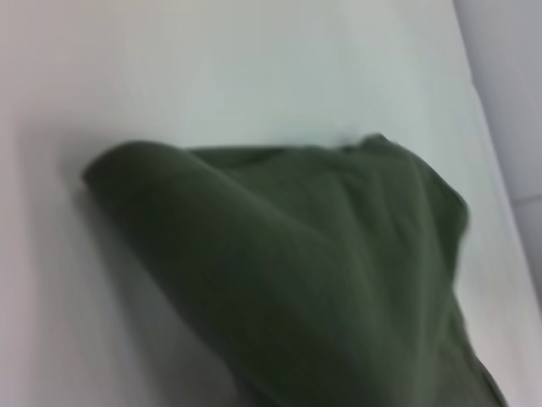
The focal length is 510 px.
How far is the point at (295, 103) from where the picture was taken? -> 13.3in
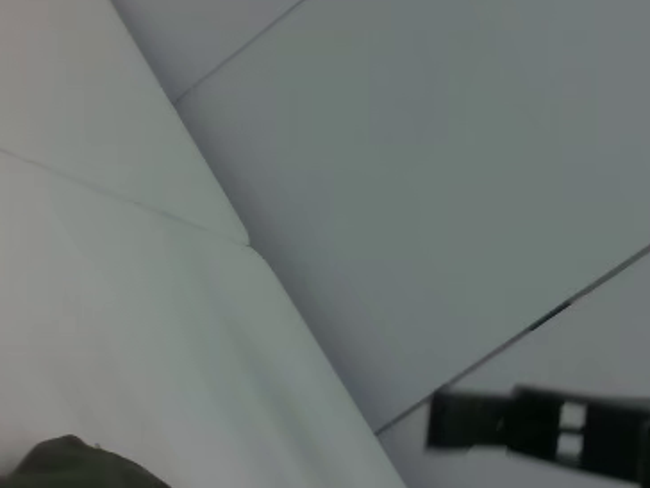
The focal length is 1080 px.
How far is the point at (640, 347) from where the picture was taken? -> 35.9in
